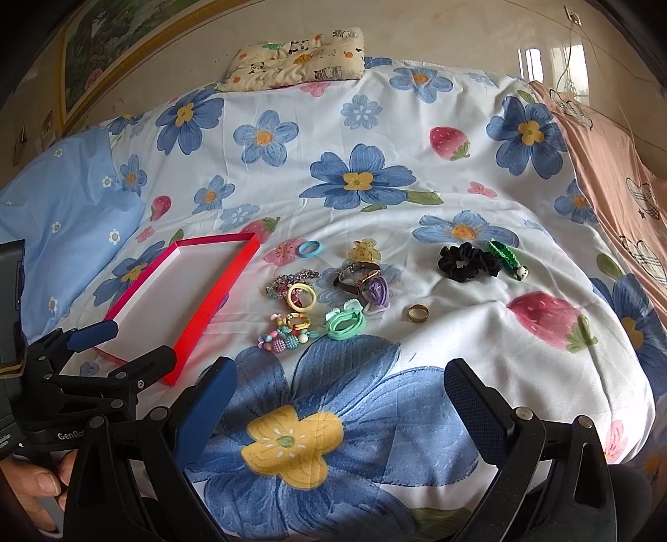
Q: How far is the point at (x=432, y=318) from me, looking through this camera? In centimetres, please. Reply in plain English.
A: The point at (x=432, y=318) appears at a camera distance of 25.7 cm.
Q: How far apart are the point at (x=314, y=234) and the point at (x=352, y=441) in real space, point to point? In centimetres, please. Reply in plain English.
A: The actual distance between the point at (x=314, y=234) and the point at (x=352, y=441) is close to 35.3 cm.
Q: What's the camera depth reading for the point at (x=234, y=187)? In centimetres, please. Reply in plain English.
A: The estimated depth of the point at (x=234, y=187) from the camera is 66.2 cm.
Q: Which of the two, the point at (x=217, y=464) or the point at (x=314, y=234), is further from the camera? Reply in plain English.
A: Given the point at (x=217, y=464) and the point at (x=314, y=234), the farther one from the lens is the point at (x=314, y=234).
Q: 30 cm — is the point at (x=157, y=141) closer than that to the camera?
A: No.
